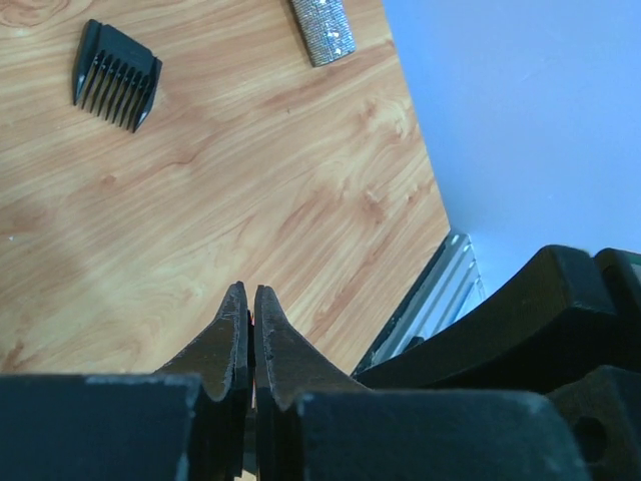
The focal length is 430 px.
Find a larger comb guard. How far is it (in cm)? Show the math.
Pixel: (116, 65)
Edges: (95, 113), (132, 39)
Size in pixels = √((132 - 95)² + (113 - 39)²) = 83 px
Physical size ≈ 5.1 cm
Distance = focal length · physical size / size in pixels = 430 · 5.1 / 83 = 26.4 cm
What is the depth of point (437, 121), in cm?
55.5
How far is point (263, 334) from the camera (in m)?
0.098
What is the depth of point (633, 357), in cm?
8.6
